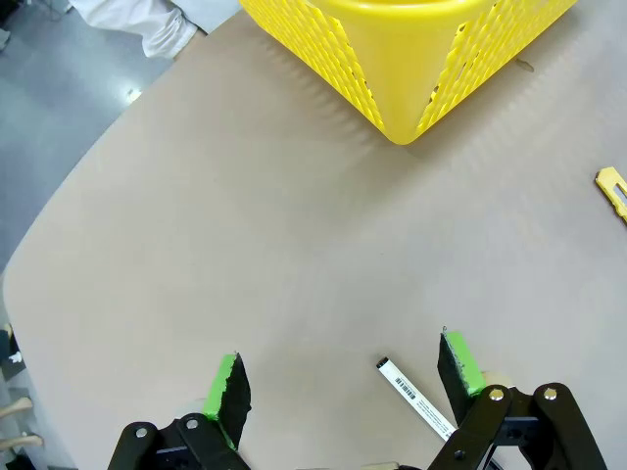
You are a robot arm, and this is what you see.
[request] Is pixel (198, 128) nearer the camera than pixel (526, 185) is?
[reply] Nope
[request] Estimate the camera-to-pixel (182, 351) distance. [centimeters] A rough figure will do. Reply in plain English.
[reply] Maybe 26 centimeters.
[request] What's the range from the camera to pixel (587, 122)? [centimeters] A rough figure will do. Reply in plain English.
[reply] Estimated at 22 centimeters.
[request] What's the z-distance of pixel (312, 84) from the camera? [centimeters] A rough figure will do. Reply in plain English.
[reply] Close to 27 centimeters.
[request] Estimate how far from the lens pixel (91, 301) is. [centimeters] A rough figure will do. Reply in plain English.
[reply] Roughly 29 centimeters from the viewpoint.
